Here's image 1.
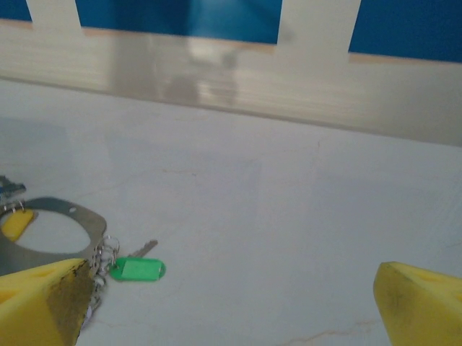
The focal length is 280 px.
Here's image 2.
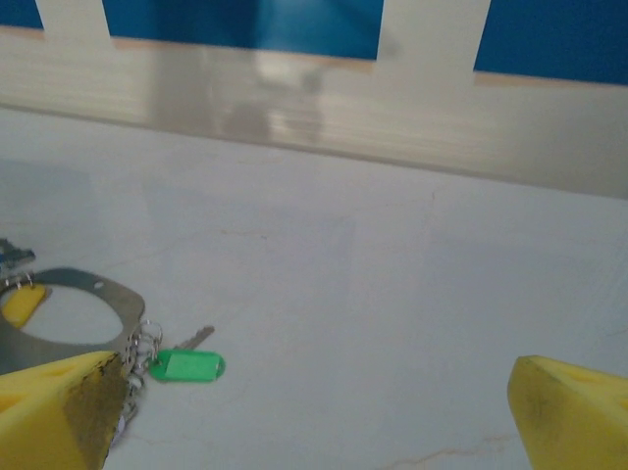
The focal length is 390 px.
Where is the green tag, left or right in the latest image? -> Left.
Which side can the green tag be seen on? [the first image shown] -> Left.
